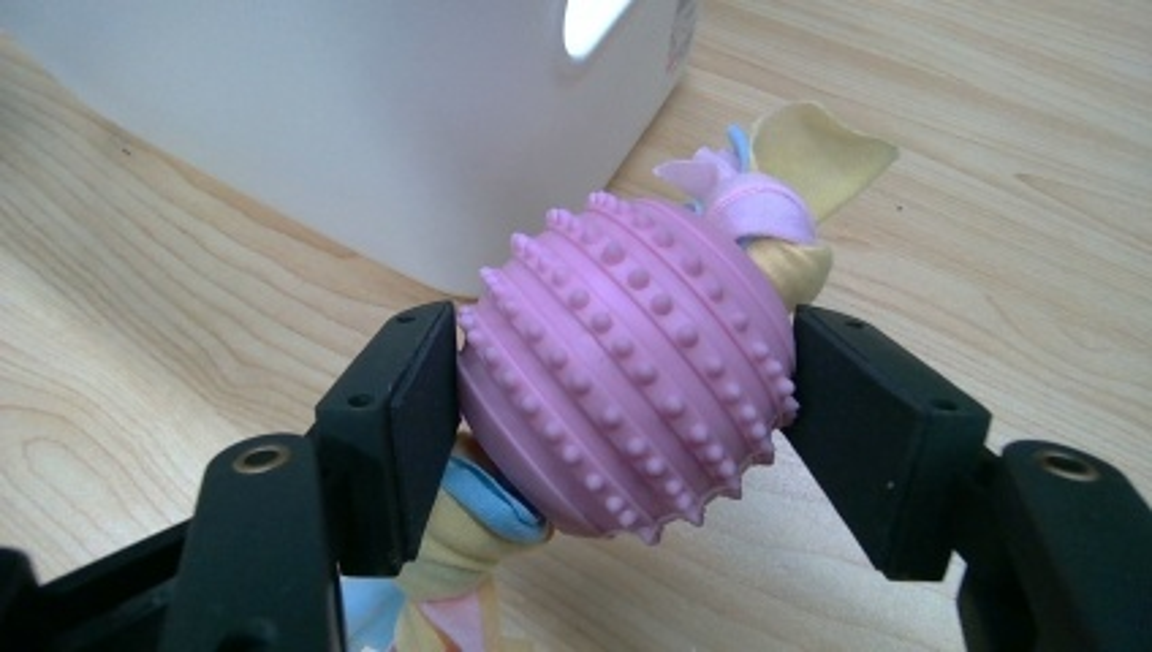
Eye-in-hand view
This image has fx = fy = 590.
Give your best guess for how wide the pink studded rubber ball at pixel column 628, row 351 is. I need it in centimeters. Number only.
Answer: 4.9
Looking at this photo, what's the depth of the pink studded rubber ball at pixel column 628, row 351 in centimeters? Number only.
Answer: 8.1
